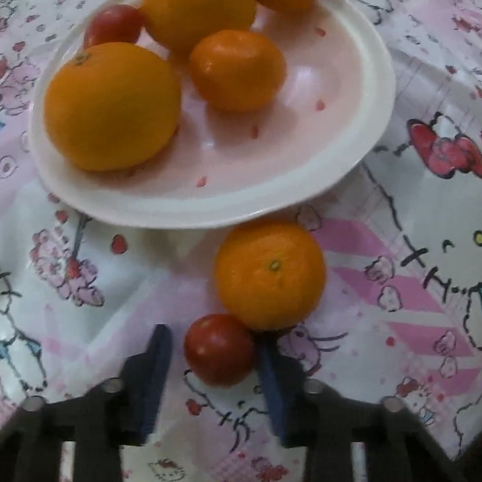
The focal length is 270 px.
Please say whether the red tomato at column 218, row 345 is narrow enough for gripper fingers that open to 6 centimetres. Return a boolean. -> true
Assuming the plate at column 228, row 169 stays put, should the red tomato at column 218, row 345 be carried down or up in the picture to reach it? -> up
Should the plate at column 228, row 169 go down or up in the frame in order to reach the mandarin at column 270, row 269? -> down
